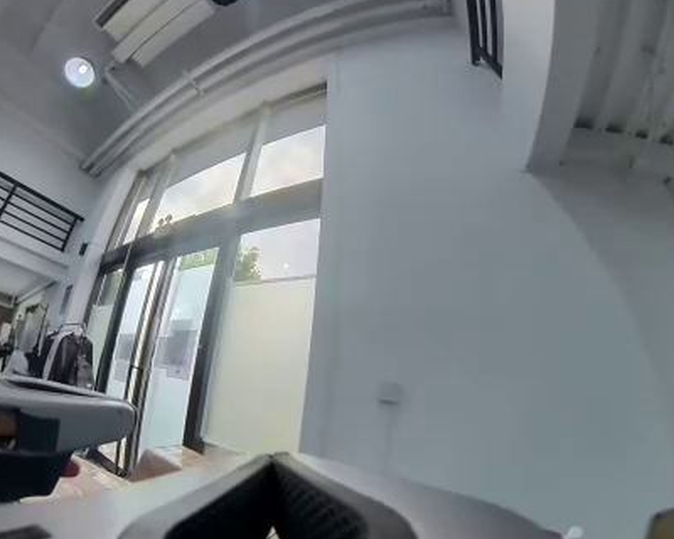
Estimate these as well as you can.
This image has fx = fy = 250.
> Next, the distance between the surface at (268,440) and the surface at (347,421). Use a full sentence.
The real-world distance between the surface at (268,440) and the surface at (347,421) is approximately 0.63 meters.
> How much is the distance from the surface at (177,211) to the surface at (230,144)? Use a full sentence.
Between the surface at (177,211) and the surface at (230,144), the distance is 1.11 meters.
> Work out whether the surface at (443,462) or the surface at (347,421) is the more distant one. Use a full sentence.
Of the surface at (443,462) and the surface at (347,421), the more remote from the camera is the surface at (347,421).
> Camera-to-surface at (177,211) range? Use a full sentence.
Along the camera's viewing axis, the surface at (177,211) is 2.72 meters out.
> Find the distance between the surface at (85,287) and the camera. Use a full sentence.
The distance from the camera to the surface at (85,287) is 2.52 meters.
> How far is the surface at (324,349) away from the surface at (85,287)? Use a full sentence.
distance from the surface at (324,349) to the surface at (85,287) is roughly 3.77 meters
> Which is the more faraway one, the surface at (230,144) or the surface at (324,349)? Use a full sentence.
Of the surface at (230,144) and the surface at (324,349), the more remote from the camera is the surface at (230,144).
